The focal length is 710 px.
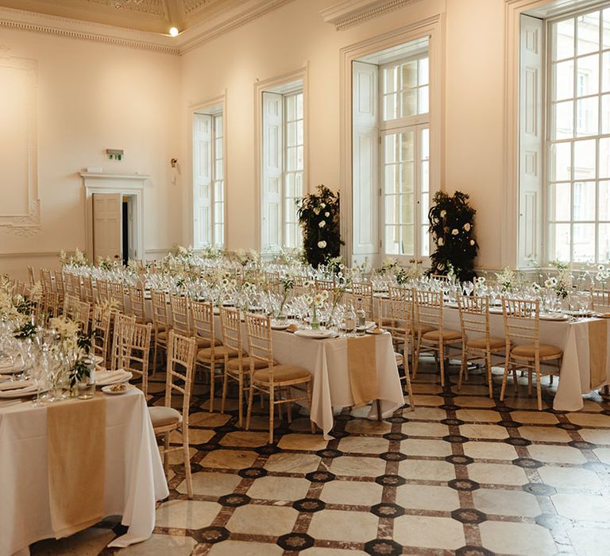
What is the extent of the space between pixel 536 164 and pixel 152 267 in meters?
6.85

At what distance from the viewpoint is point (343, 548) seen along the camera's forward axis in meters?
3.81

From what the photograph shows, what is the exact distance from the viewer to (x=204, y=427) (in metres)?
6.07

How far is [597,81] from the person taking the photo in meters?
9.20

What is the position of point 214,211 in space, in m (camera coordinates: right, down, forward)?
(-2.21, -1.61, 17.12)

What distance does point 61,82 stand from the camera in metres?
15.5

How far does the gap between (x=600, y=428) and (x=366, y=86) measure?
799 centimetres

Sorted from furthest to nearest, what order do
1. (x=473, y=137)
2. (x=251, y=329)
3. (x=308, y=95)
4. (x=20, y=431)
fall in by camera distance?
(x=308, y=95) > (x=473, y=137) > (x=251, y=329) > (x=20, y=431)

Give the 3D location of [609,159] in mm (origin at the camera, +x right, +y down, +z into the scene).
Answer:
(3946, -1538, 9141)

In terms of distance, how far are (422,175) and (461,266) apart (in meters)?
2.32

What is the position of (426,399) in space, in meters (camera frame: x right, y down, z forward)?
(1.19, 1.20, 6.93)

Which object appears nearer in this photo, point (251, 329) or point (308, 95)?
point (251, 329)

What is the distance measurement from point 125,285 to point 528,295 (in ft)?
17.8

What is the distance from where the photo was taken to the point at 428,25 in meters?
10.6

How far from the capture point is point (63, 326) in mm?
3963

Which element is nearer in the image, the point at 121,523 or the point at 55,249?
the point at 121,523

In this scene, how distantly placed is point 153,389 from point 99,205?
934 centimetres

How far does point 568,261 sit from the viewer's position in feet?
31.4

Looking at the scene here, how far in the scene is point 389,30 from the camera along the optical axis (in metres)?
11.3

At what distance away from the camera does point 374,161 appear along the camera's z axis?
41.3 feet

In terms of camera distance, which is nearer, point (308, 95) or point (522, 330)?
point (522, 330)

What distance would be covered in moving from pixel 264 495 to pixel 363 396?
5.21ft

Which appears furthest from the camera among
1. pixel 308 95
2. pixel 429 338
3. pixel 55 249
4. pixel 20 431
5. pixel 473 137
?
pixel 55 249
